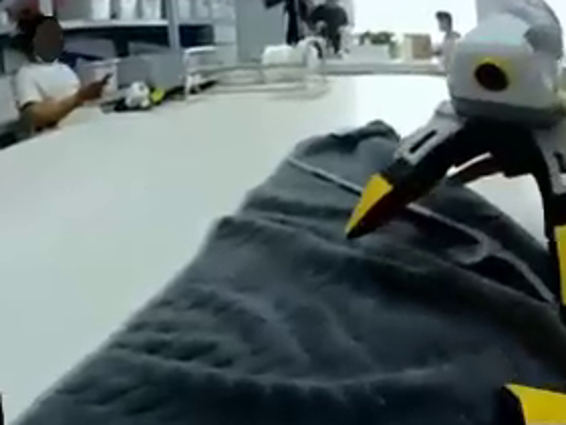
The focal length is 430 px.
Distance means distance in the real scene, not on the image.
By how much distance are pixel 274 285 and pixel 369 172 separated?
257 mm

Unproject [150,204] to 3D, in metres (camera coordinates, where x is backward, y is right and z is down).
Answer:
(-0.465, -0.149, -0.009)

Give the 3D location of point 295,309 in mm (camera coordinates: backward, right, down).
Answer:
(-260, 8, 60)

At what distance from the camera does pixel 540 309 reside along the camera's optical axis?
0.216m

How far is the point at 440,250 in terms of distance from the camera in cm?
30.3

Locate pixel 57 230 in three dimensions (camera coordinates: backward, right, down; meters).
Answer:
(-0.405, -0.236, 0.020)

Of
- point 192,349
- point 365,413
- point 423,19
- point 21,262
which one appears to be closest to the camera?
point 365,413

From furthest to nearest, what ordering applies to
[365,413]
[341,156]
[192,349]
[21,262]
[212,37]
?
[212,37] > [341,156] > [21,262] > [192,349] > [365,413]

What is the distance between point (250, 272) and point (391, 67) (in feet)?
9.237

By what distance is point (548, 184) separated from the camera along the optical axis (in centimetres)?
23.9

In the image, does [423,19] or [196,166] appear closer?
[196,166]

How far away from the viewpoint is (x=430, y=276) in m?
0.265

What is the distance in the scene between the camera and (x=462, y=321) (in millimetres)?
230

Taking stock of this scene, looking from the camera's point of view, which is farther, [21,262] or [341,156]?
[341,156]

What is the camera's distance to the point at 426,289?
260 millimetres

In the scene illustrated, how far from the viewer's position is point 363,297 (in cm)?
26.7

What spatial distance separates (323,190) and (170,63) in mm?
3145

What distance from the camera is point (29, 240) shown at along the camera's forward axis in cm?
38.5

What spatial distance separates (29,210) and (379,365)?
18.14 inches

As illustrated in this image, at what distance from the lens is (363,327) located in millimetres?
238

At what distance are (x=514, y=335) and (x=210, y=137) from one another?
25.77 inches

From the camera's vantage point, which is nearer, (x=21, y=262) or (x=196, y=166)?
(x=21, y=262)

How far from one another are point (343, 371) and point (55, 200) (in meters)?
0.450
